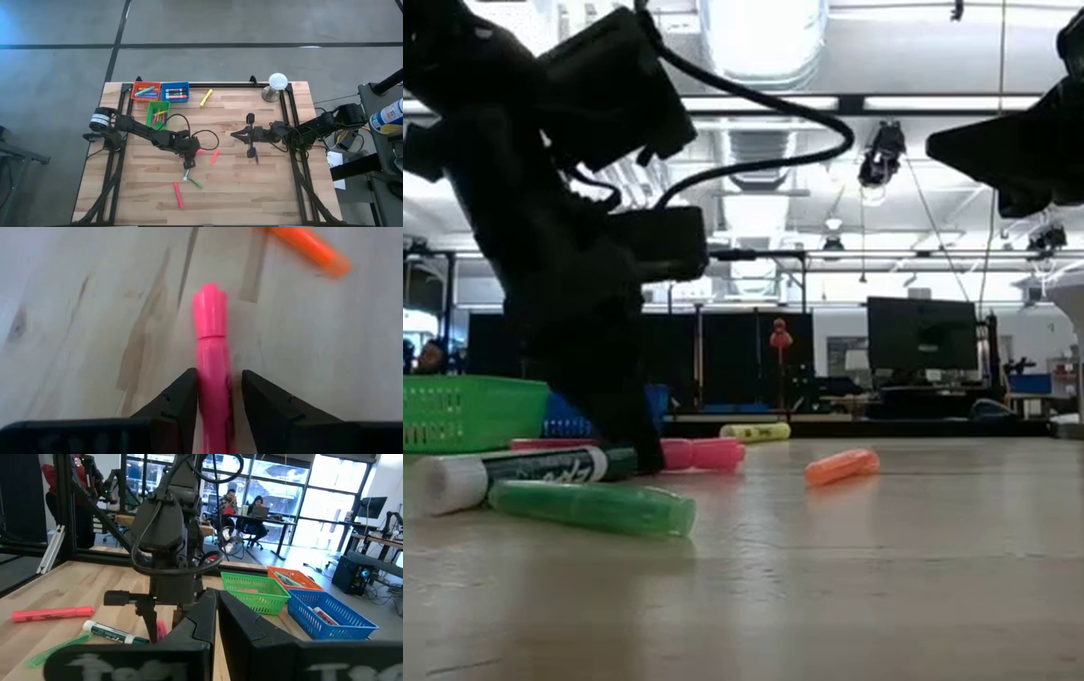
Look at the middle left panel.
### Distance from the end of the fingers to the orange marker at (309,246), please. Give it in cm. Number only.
9

